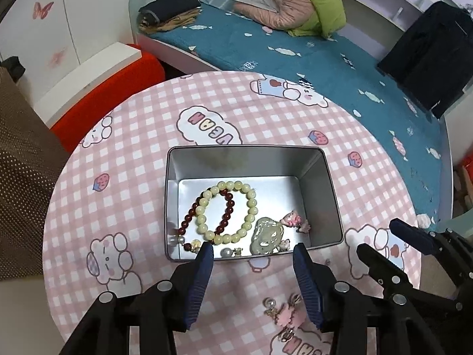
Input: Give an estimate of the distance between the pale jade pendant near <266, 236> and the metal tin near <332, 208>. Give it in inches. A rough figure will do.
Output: Roughly 3 in.
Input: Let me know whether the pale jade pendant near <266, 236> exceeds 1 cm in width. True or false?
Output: true
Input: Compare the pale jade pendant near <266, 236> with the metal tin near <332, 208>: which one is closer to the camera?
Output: Closer: the metal tin
